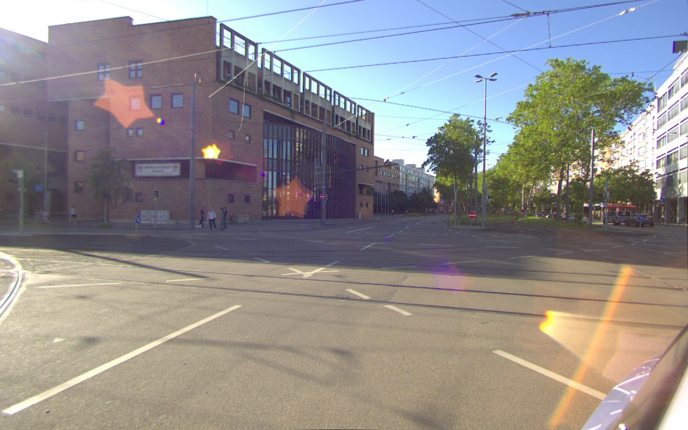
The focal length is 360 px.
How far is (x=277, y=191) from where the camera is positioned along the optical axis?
43.7 m

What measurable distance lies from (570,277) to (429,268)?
317 cm

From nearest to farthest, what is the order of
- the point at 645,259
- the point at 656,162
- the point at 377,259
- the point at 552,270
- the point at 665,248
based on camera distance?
the point at 552,270 < the point at 377,259 < the point at 645,259 < the point at 665,248 < the point at 656,162

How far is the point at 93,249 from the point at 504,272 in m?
13.0

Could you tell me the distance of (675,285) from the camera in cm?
766

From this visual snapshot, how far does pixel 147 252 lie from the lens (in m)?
11.6

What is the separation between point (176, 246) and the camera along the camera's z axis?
13.5 m

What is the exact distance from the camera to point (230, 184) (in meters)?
37.9

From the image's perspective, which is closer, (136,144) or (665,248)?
(665,248)

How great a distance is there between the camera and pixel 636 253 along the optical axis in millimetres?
13205

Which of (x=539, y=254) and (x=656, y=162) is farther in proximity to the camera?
(x=656, y=162)

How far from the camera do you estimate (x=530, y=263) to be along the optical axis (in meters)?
10.2

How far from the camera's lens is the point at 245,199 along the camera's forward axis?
41.8 metres

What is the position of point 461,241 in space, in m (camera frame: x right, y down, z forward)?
(5.96, 1.42, 17.36)

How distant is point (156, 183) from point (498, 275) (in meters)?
36.7

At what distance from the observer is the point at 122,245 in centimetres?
1345

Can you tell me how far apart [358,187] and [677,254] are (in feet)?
198

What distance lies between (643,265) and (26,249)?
19414 millimetres

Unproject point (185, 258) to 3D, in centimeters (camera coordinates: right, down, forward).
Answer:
(-450, 134, 1039)

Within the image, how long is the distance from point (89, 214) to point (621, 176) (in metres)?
85.3

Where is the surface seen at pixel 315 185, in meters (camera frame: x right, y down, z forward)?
(-2.68, -2.81, 40.43)

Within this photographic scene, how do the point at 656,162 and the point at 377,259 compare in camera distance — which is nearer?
the point at 377,259

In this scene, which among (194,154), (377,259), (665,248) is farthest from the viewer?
(194,154)
